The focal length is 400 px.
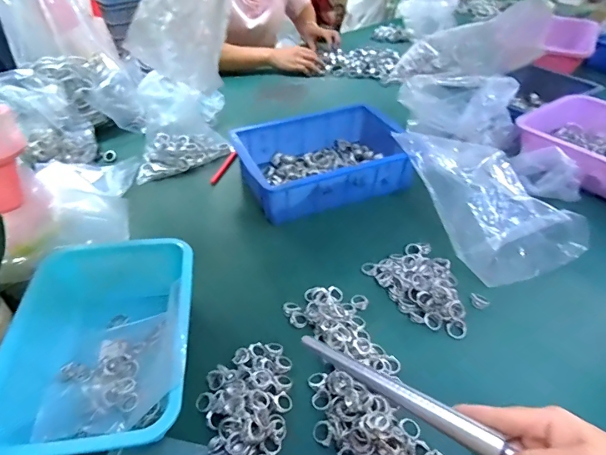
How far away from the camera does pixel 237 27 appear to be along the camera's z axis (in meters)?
1.18

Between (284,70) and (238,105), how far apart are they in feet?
0.82

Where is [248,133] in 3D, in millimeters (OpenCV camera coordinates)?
(-105, -177, 759)

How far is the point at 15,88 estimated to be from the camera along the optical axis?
718 mm

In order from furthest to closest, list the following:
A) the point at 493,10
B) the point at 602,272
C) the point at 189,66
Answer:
1. the point at 493,10
2. the point at 602,272
3. the point at 189,66

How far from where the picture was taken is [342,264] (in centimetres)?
61.7

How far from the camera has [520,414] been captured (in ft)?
1.04

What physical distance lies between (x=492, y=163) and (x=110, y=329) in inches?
24.90

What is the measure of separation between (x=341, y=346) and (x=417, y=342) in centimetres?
11.0

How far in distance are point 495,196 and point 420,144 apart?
143 mm

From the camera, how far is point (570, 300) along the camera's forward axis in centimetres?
56.0

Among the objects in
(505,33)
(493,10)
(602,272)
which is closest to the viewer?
(602,272)

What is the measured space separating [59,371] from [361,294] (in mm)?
385

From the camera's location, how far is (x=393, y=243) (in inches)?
25.94

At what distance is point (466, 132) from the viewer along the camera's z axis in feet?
2.66

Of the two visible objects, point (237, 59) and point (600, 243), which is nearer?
point (600, 243)

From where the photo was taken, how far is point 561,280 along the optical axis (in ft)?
1.90

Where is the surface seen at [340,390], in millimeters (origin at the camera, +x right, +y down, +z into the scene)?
(40, 178, 440)

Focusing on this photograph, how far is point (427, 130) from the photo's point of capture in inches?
32.77

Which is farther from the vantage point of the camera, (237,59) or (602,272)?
(237,59)

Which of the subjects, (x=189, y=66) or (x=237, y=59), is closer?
(x=189, y=66)

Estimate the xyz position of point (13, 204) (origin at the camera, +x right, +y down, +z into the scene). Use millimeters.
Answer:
(-378, -30, 505)

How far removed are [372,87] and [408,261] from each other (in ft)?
2.21
